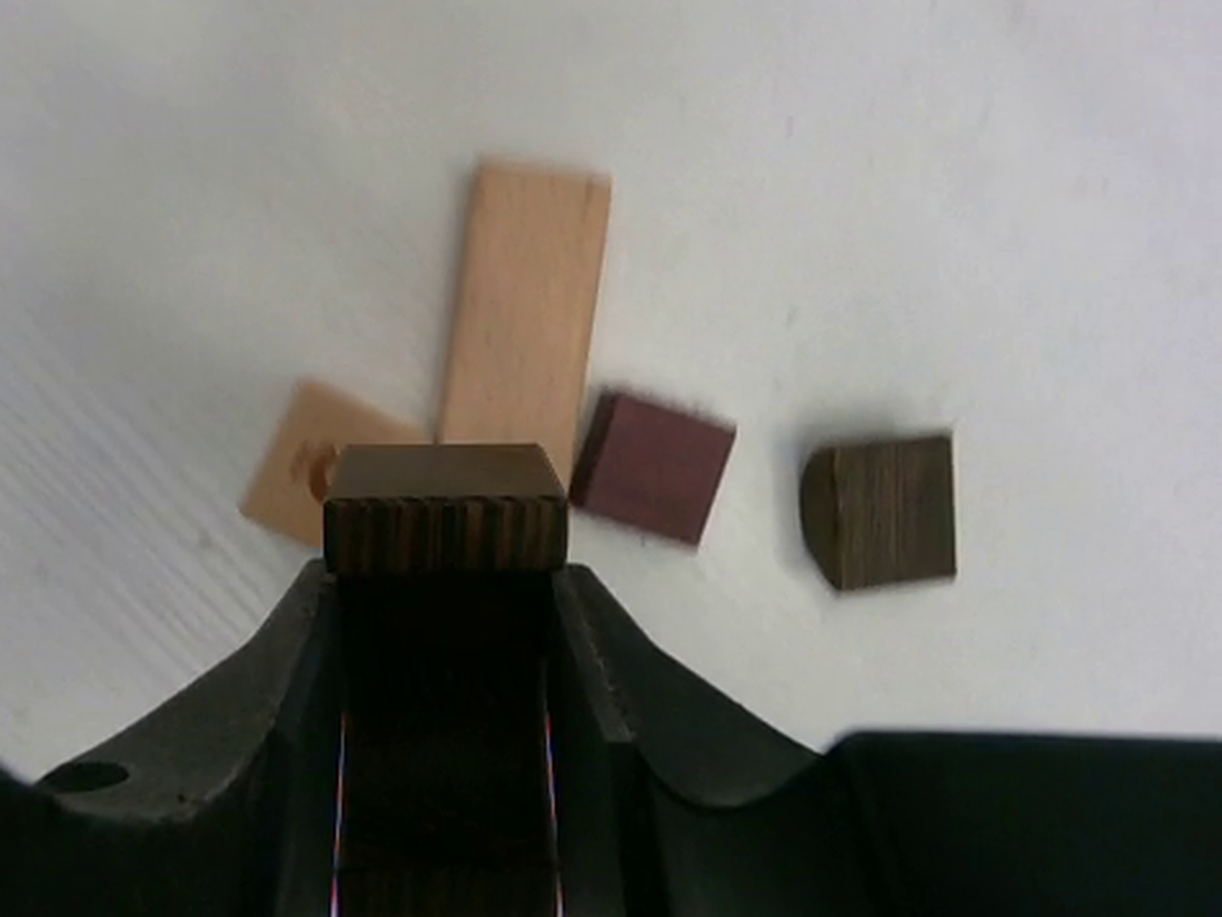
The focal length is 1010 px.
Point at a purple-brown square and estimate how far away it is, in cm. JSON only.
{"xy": [655, 468], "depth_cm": 22.1}
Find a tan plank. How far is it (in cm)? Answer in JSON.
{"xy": [527, 309], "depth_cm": 21.5}
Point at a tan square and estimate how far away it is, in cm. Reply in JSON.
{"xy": [296, 463], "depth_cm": 19.8}
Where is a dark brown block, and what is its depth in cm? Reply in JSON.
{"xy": [445, 507], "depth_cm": 12.6}
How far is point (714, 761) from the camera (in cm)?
7.5
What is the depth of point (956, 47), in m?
0.24
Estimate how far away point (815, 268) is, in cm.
23.6
